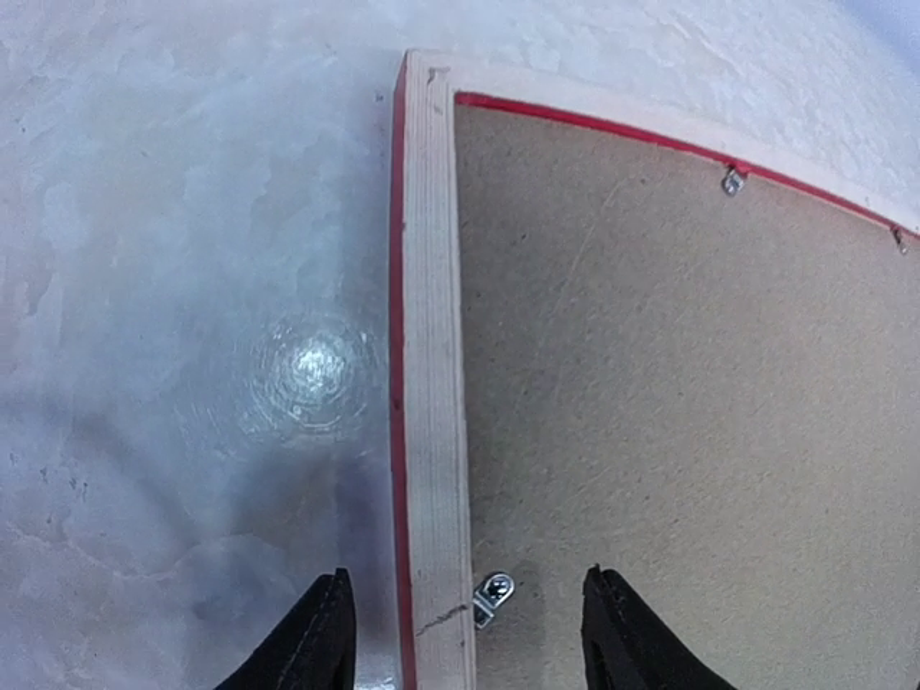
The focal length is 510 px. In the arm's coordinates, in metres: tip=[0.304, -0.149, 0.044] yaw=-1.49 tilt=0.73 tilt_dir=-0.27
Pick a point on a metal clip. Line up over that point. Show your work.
Metal clip: at (496, 588)
Where the gripper would land: (444, 578)
Error right in the picture ≈ 0.017 m
Error up in the picture ≈ -0.006 m
Picture right, in the arm's axes = (cos(yaw), sin(yaw)) = (cos(-1.49), sin(-1.49)) = (0.081, -0.997)
Picture up, in the arm's axes = (-sin(yaw), cos(yaw)) = (0.997, 0.081)
Move = error right * picture right + error up * picture up = 0.017 * (0.081, -0.997) + (-0.006) * (0.997, 0.081) = (-0.005, -0.017) m
New position = tip + move = (0.304, -0.149) + (-0.005, -0.017) = (0.299, -0.166) m
Length of the move = sqrt((-0.005)^2 + (-0.017)^2) = 0.018 m
Lined up already (within 0.02 m)? 0.018 < 0.02, so yes
